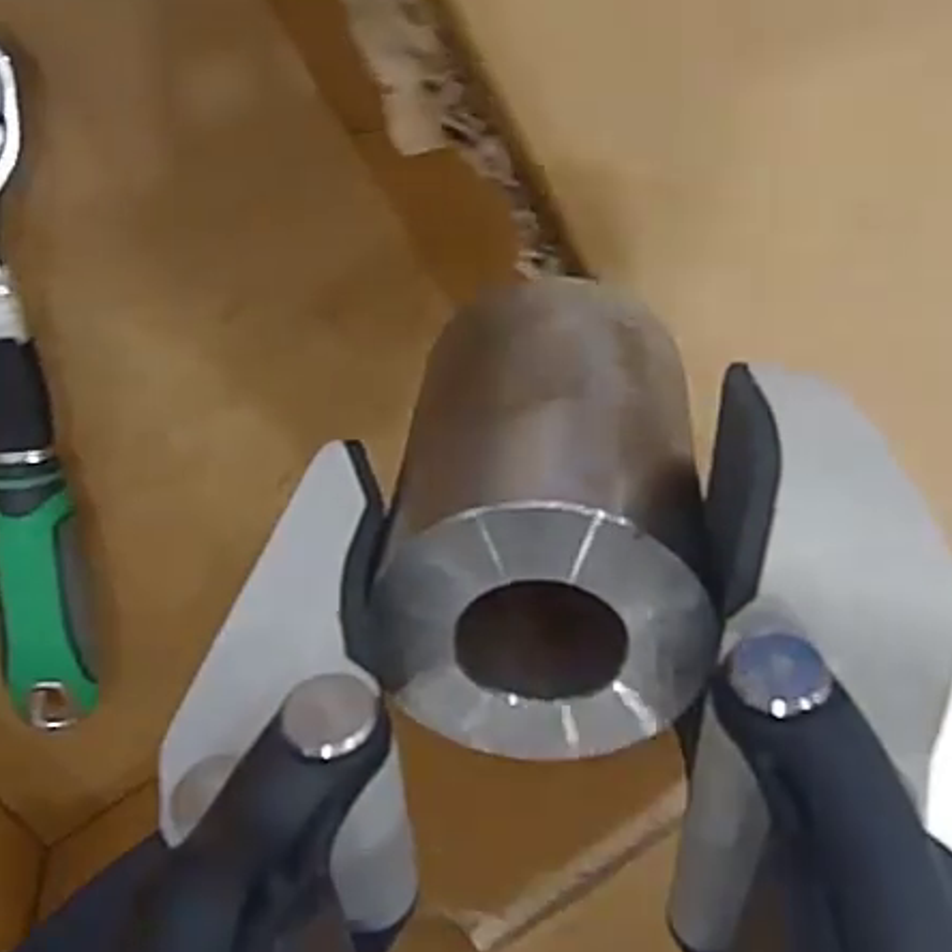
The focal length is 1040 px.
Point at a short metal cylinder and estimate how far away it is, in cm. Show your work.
Position in the image: (541, 582)
Endpoints: (503, 290), (563, 758)
Apparent size = √((563 − 503)² + (758 − 290)²) = 472 px
Physical size ≈ 5.6 cm
Depth = focal length × physical size ÷ apparent size = 1040 × 5.6 ÷ 472 = 12.3 cm
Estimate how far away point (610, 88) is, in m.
0.174
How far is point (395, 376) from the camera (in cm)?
33.4
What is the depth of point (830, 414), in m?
0.112
